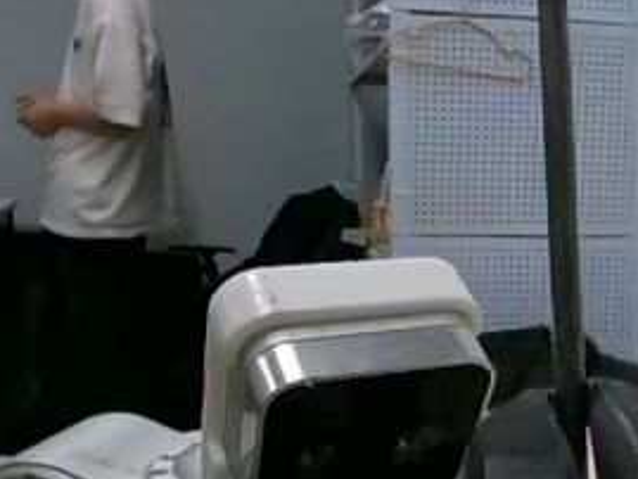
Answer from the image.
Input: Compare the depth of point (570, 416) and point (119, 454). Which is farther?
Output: point (119, 454)
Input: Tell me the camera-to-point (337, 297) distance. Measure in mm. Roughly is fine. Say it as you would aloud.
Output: one hundred sixty millimetres
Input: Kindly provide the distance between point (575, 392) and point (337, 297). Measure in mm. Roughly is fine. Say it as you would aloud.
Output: seventy millimetres
